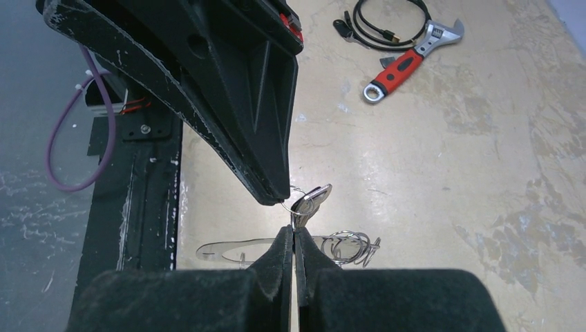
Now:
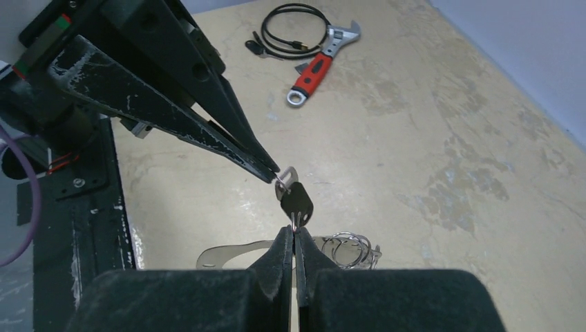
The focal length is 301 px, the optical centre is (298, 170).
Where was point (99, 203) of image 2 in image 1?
[159, 153]
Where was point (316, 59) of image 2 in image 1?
[406, 55]
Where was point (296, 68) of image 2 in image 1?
[381, 60]
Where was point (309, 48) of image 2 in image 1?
[401, 42]
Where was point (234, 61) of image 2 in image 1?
[318, 38]
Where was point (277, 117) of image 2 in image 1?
[348, 109]
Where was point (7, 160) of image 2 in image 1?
[91, 91]
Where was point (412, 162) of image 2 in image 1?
[483, 195]
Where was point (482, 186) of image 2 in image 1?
[561, 244]
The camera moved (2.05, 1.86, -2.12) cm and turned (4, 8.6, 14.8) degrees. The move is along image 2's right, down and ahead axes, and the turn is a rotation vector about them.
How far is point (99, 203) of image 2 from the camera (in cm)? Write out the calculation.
Same point in image 1: (159, 153)
Lens distortion: small
Without the rotation = (159, 153) rotated by (-4, -8.6, -14.8) degrees = (103, 219)
Disparity in y = 219 - 203 = 16 px
Pixels from centre = 219 - 170 = 49 px
Depth = (focal length * move down - pixels from centre * move ahead) / disparity = (301 * 1.86 - 49 * (-2.12)) / 16 = (559.86 - (-103.88)) / 16 = 663.74 / 16 = 41.5 cm
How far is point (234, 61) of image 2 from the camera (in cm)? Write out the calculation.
Same point in image 1: (318, 38)
Lens distortion: small
Without the rotation = (318, 38) rotated by (-4, -8.6, -14.8) degrees = (242, 66)
Disparity in x = 242 - 234 = 8 px, too small to triangulate
Depth by eye: about 56.9 cm
